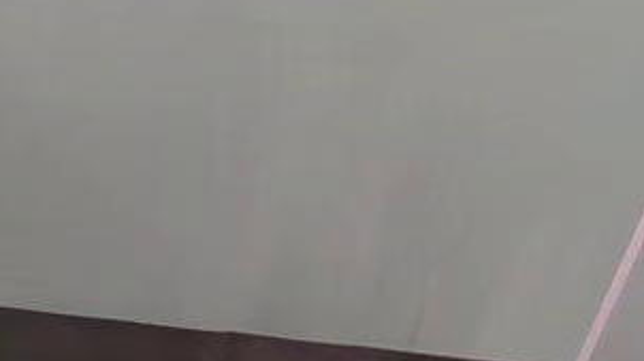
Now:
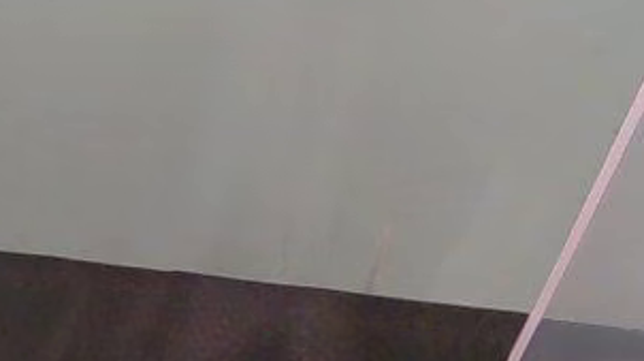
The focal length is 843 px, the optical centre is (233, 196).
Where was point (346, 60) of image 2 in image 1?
[388, 123]
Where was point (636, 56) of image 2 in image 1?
out of view
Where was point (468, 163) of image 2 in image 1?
[511, 221]
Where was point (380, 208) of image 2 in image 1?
[424, 266]
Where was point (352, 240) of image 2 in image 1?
[397, 298]
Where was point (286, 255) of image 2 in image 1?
[332, 313]
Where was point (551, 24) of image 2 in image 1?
[589, 85]
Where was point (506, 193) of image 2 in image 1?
[550, 250]
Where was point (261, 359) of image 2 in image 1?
out of view
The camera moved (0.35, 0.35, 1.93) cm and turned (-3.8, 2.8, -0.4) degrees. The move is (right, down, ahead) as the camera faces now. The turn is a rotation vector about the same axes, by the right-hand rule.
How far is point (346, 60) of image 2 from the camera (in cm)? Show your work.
In image 1: (388, 123)
Lens distortion: small
With the camera's turn undone = (388, 123) rotated by (3.8, -2.8, 0.4) degrees = (347, 68)
Parallax in y = 68 - 60 = 8 px, too small to triangulate
Estimated depth: about 65.0 cm
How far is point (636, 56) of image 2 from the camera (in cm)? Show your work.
In image 1: out of view, so can't triangulate
Estimated depth: about 62.6 cm
